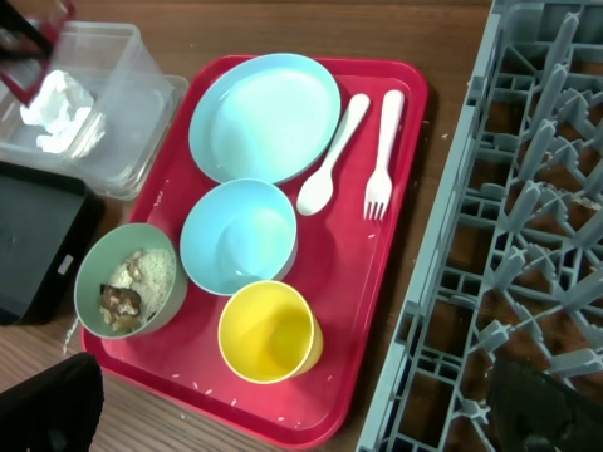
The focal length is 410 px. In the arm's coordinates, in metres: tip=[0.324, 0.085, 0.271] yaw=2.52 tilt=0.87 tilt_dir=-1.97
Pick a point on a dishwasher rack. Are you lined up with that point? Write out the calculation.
Dishwasher rack: pixel (601, 188)
Where the gripper would land, going straight down: (378, 395)
Gap right in the picture ≈ 0.197 m
Gap up in the picture ≈ 0.160 m
Picture right, in the arm's axes = (cos(yaw), sin(yaw)) = (cos(2.52), sin(2.52)) = (-0.813, 0.582)
Picture up, in the arm's axes = (-sin(yaw), cos(yaw)) = (-0.582, -0.813)
Move = gap right × picture right + gap up × picture up = 0.197 × (-0.813, 0.582) + 0.160 × (-0.582, -0.813) = (-0.253, -0.015) m
Goal = tip + move = (0.324, 0.085) + (-0.253, -0.015) = (0.071, 0.070) m
Distance to move = √((-0.253)² + (-0.015)²) = 0.253 m
Lined up (within 0.02 m)? 0.253 ≥ 0.02, so no
